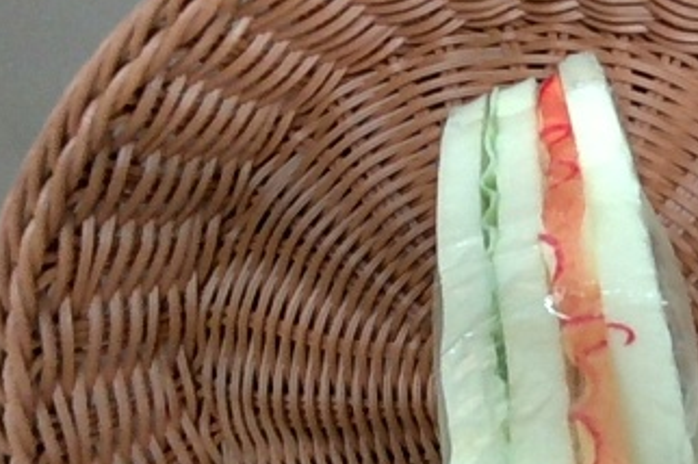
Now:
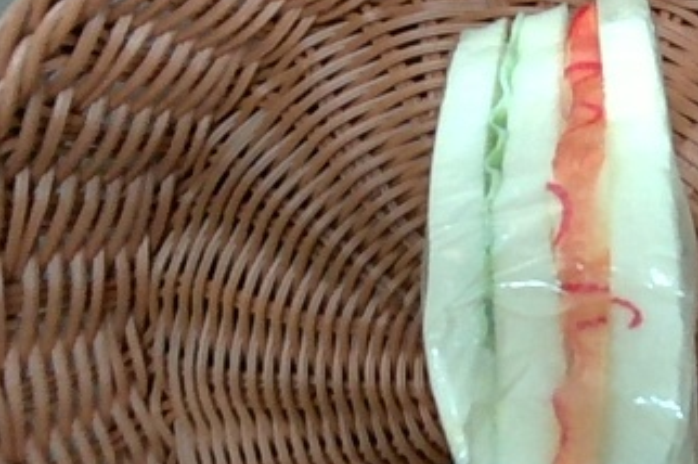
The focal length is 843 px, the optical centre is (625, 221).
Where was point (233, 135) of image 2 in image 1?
[272, 177]
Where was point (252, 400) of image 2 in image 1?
[294, 420]
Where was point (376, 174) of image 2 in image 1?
[404, 211]
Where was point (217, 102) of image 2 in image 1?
[258, 149]
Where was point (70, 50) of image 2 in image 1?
[132, 109]
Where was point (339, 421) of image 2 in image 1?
[374, 438]
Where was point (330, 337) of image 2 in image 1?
[365, 360]
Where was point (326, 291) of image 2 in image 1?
[361, 319]
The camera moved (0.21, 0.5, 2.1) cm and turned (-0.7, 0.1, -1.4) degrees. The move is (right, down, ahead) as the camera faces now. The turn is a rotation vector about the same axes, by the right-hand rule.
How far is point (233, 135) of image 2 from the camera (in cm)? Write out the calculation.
Match in image 1: (272, 177)
Lens distortion: small
With the camera's turn undone = (272, 177) rotated by (0.7, -0.1, 1.4) degrees = (271, 158)
Shift in x = 271 - 233 = 38 px
Pixels from centre = 271 - 625 = -354 px
Depth = (focal length * move right - pixels from centre * move ahead) / shift = (843 * 0.21 - (-354) * 2.1) / 38 = (177.03 - (-743.4)) / 38 = 920.43 / 38 = 24.2 cm
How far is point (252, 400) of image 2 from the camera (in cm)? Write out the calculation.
Match in image 1: (294, 420)
Lens distortion: small
With the camera's turn undone = (294, 420) rotated by (0.7, -0.1, 1.4) degrees = (289, 401)
Shift in x = 289 - 252 = 37 px
Pixels from centre = 289 - 625 = -336 px
Depth = (focal length * move right - pixels from centre * move ahead) / shift = (843 * 0.21 - (-336) * 2.1) / 37 = (177.03 - (-705.6)) / 37 = 882.63 / 37 = 23.9 cm
